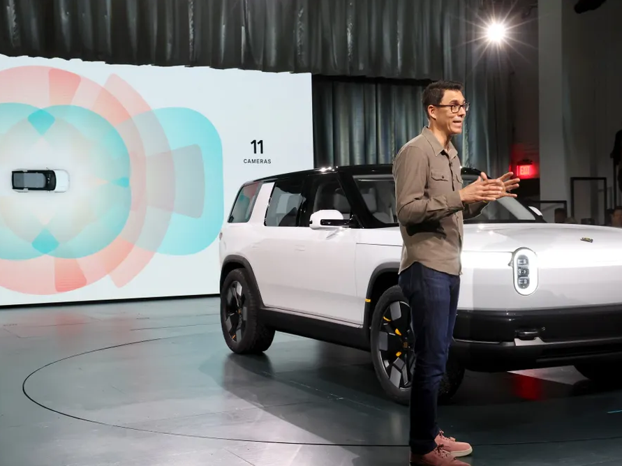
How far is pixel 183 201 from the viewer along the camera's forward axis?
12.6m

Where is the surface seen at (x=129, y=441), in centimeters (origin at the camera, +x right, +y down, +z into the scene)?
(-91, 105, 443)

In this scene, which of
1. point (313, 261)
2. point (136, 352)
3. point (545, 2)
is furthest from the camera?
point (545, 2)

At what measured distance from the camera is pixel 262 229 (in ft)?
21.8

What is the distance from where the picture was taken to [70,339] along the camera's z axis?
8.47 m

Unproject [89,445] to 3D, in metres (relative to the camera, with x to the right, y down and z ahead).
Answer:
(-1.10, 1.06, 4.39)

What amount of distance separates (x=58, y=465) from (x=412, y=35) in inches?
462

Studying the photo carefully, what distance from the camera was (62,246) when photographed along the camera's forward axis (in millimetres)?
11870

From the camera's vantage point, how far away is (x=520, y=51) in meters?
19.8

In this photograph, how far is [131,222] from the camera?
12265mm

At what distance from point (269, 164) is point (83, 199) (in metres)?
2.80

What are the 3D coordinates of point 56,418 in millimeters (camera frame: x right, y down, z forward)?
(-1443, 1053, 5031)

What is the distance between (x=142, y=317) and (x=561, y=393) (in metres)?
6.00

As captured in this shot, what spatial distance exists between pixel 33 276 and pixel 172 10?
4.36 m

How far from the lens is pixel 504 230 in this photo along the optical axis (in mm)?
5065

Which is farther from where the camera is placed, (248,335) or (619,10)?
(619,10)

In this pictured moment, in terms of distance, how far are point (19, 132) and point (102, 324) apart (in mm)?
3390

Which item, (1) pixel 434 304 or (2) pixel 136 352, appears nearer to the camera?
(1) pixel 434 304

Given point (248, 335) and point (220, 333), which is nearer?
point (248, 335)

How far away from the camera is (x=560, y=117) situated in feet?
49.4

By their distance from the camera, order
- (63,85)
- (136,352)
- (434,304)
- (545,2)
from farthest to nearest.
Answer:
1. (545,2)
2. (63,85)
3. (136,352)
4. (434,304)

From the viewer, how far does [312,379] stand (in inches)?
236

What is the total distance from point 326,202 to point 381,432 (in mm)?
2110
